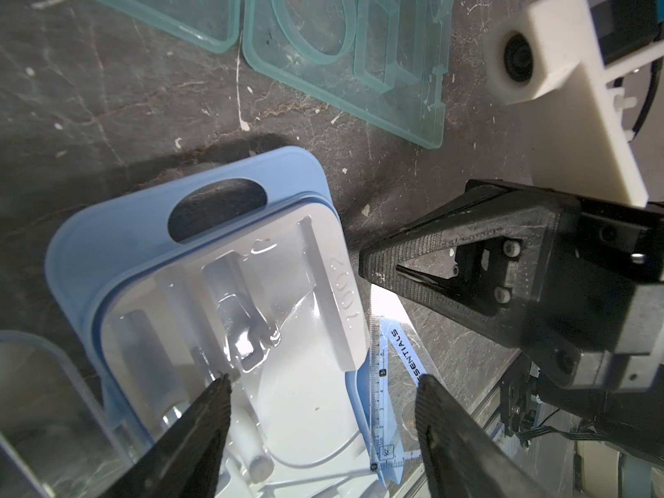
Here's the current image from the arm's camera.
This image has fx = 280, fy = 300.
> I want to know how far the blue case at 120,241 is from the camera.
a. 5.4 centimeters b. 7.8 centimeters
b
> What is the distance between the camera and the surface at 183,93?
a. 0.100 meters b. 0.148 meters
a
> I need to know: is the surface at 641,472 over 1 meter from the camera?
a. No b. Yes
a
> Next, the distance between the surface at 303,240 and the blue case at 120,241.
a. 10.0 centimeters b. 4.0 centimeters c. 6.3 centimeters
c
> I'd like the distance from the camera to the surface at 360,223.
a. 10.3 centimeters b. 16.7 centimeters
b
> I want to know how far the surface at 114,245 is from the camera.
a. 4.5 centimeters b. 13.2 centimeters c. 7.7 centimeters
c
